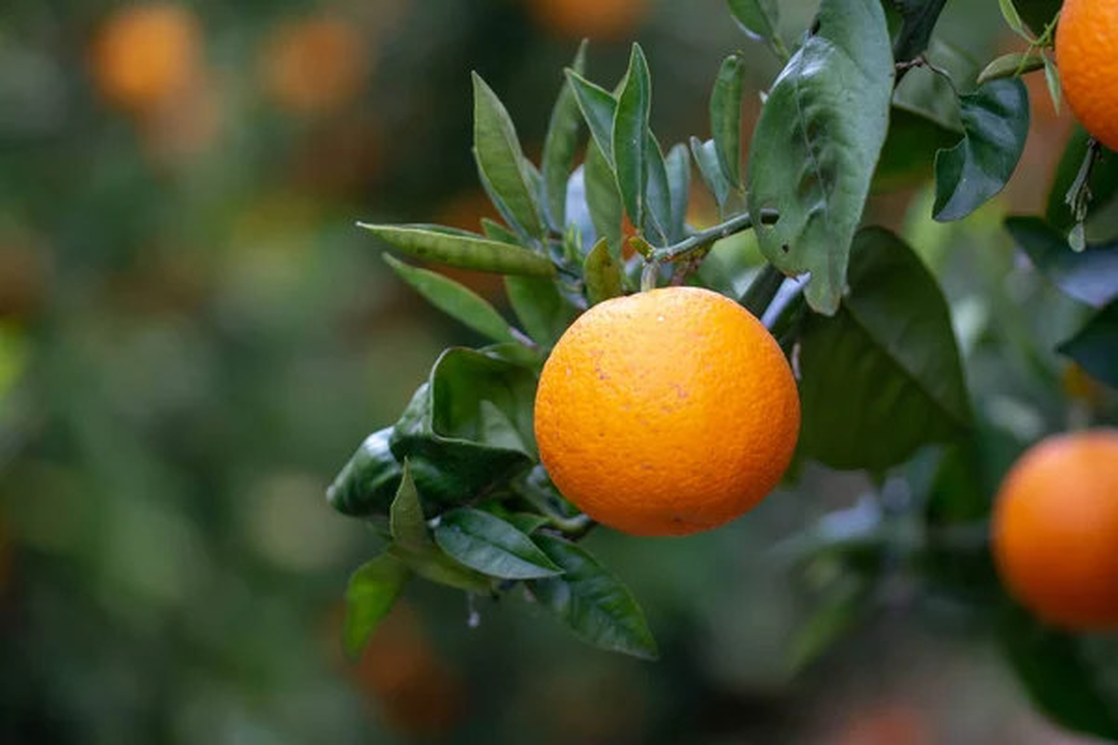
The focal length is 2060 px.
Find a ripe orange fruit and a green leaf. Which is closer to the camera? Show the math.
Ripe orange fruit: at (666, 412), depth ~ 49.7 cm
Green leaf: at (882, 364), depth ~ 59.9 cm
Compare the depths: 49.7 < 59.9
Answer: ripe orange fruit
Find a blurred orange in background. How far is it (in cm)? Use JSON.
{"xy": [315, 66], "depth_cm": 160.0}
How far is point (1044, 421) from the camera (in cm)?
81.4
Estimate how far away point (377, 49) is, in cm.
166.5
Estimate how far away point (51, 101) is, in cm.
144.3
